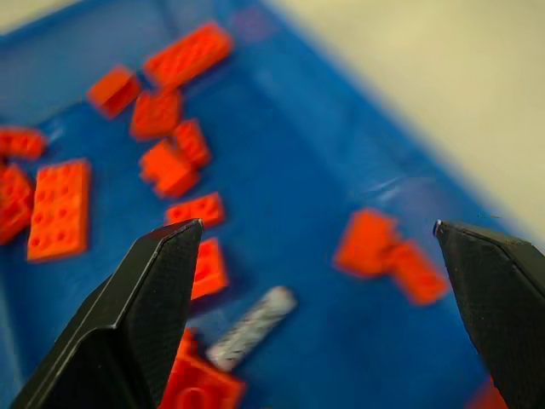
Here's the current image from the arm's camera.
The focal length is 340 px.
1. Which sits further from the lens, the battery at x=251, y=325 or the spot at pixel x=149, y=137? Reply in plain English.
The spot at pixel x=149, y=137, I'd say.
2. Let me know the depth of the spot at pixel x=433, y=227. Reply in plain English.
Looks like 163 mm.
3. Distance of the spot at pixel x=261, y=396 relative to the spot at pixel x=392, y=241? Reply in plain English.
My estimate is 93 mm.
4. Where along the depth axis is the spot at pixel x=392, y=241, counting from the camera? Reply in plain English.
Close to 162 mm.
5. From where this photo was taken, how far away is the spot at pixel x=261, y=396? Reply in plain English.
146 mm, roughly.
